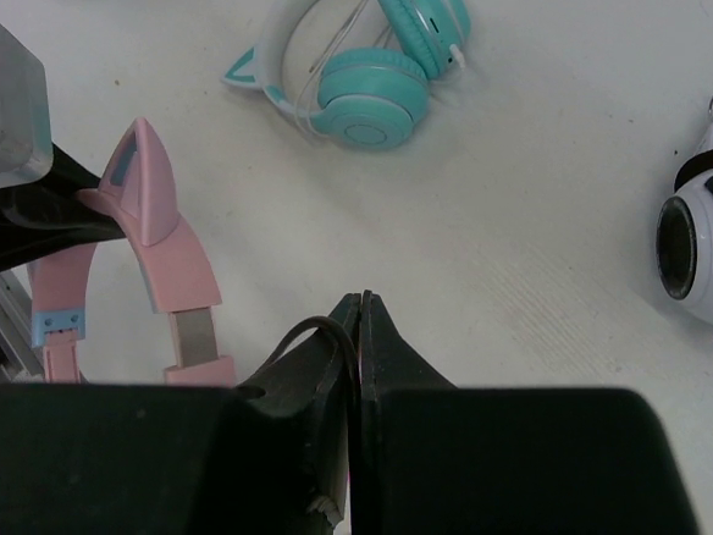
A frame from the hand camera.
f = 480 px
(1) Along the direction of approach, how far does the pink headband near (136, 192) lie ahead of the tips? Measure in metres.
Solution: 0.063m.
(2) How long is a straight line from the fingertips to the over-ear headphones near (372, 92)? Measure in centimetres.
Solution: 23.0cm.
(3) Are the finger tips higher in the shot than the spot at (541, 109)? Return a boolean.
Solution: False.
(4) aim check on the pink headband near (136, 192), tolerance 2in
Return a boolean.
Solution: False
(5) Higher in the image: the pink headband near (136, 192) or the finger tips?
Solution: The pink headband near (136, 192).
